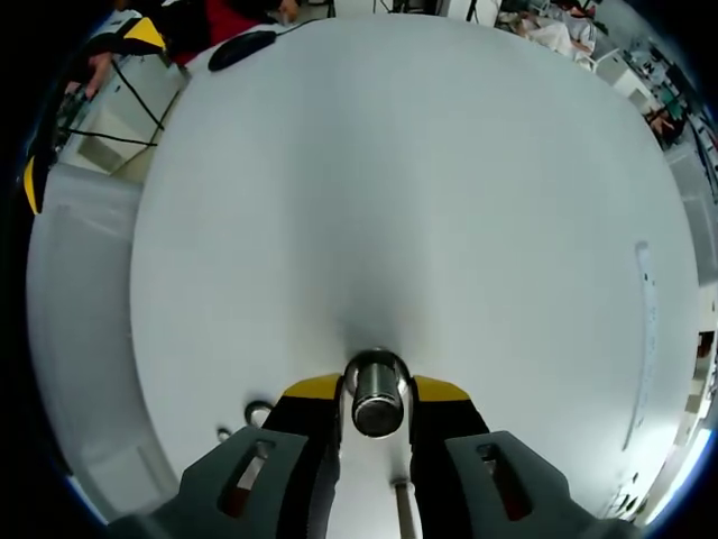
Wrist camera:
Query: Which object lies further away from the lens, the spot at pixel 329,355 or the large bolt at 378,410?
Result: the spot at pixel 329,355
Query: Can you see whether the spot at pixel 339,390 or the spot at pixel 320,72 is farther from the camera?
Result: the spot at pixel 320,72
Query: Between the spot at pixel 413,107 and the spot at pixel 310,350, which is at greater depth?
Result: the spot at pixel 413,107
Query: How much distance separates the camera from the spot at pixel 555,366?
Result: 13.1 centimeters
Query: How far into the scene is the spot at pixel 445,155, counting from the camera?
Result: 15.6 centimeters
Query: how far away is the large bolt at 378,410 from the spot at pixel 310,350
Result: 7.7 centimeters
